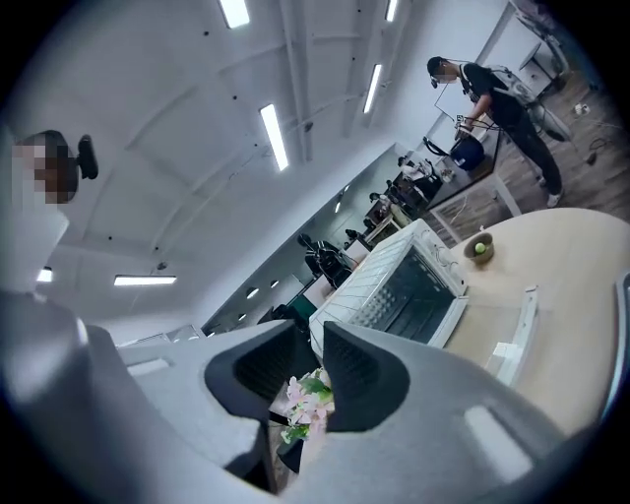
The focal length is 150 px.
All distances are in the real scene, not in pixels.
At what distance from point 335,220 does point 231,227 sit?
3.019 m

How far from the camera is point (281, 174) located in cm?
357.0

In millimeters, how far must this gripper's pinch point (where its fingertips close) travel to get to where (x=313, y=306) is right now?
3126

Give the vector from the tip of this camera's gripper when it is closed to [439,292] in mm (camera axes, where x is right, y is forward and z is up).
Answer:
(392, 250, -80)

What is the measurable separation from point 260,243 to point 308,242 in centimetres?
169.1

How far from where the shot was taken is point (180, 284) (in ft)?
10.404

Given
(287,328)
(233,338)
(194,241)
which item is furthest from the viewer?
(194,241)

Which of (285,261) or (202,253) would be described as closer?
(202,253)

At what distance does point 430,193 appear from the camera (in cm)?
352.2

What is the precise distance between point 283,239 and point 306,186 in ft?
5.041

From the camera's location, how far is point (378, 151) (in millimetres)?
3867

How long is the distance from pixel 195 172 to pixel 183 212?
0.876 meters

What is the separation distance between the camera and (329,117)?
9.740 feet

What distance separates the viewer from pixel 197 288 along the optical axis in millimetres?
3321

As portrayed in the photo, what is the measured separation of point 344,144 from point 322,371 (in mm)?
5108

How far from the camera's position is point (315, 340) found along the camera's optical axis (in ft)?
0.960

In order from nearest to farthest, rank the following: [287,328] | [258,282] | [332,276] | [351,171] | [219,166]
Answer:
1. [287,328]
2. [332,276]
3. [219,166]
4. [351,171]
5. [258,282]

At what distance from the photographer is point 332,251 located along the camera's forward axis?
211.3 centimetres

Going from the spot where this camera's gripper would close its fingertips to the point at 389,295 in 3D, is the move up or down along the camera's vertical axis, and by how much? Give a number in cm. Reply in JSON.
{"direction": "down", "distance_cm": 13.7}

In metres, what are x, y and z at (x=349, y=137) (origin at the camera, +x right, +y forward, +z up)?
(1.197, 3.952, 3.513)

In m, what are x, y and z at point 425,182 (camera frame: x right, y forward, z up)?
(3.266, 3.437, 1.903)

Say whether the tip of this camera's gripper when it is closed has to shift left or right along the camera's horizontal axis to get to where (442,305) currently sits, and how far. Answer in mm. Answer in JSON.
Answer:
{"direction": "right", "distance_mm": 391}

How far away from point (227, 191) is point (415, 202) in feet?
17.278

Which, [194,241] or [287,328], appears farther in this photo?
[194,241]

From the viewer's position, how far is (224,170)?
2.522 meters

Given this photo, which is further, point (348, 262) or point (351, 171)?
point (351, 171)

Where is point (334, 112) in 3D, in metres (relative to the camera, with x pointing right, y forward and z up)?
(0.553, 2.895, 3.380)
